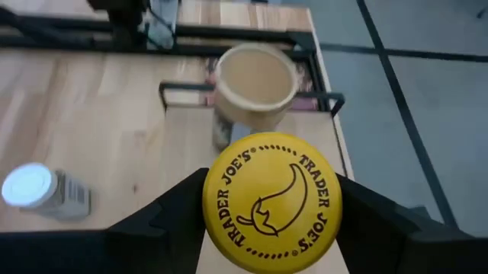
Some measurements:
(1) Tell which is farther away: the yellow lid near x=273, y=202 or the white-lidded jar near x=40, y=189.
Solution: I'd go with the white-lidded jar.
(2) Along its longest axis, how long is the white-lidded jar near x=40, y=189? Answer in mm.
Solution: Looks like 102 mm.
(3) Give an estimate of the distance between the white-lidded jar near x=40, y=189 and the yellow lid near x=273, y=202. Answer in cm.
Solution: Around 28.9 cm.
